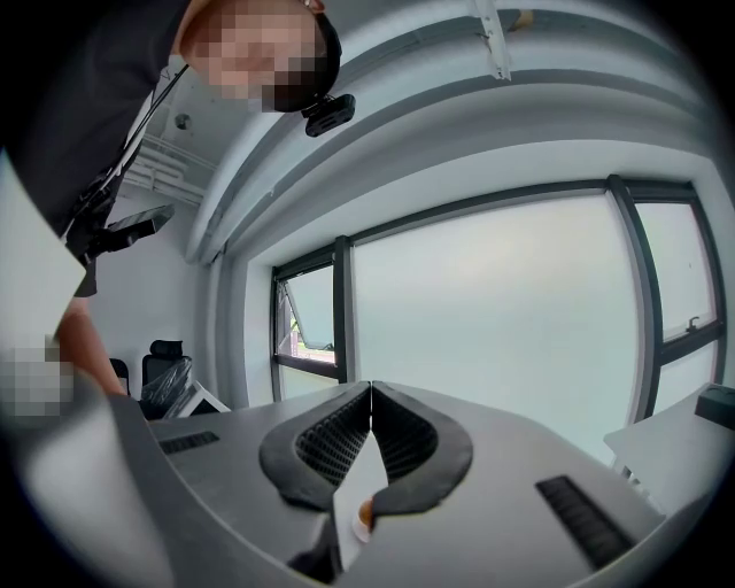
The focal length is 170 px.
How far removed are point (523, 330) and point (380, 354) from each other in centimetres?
74.5

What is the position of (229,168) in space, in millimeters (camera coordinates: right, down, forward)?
(-722, -641, 626)

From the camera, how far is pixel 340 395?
0.094m

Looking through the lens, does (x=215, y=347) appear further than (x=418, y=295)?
Yes

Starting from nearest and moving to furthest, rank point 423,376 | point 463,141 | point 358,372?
point 463,141 → point 423,376 → point 358,372

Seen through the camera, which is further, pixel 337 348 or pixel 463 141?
pixel 337 348

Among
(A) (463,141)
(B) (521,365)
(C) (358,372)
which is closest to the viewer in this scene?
(A) (463,141)

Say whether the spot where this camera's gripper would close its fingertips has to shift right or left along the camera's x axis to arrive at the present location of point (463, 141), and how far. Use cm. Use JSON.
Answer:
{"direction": "right", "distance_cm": 36.5}

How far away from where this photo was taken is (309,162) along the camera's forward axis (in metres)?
0.792

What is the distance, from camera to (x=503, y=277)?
0.694 metres

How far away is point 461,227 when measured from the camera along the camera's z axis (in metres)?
0.815

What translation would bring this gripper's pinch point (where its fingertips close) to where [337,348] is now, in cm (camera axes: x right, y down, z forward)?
(-20.0, 28.7, 93.1)

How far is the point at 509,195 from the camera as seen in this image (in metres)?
0.635

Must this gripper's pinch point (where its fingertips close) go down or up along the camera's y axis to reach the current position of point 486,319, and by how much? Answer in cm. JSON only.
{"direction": "down", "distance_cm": 6.9}

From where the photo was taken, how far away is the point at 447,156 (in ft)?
1.742

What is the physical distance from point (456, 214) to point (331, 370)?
117.7 centimetres

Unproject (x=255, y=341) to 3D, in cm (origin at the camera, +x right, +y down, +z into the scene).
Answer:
(-101.8, 42.6, 135.1)

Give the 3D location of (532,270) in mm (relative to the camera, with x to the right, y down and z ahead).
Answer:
(739, -106, 624)

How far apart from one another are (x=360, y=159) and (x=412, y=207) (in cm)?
36.8

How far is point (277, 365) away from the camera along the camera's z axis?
57.41 inches

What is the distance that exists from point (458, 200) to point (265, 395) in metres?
2.088

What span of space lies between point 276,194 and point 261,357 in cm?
134.5

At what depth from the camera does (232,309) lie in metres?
1.527

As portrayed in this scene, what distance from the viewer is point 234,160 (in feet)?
1.944

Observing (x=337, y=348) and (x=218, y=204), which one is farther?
(x=218, y=204)

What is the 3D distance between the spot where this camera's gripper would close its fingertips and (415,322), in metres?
0.836

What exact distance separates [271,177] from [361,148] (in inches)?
19.15
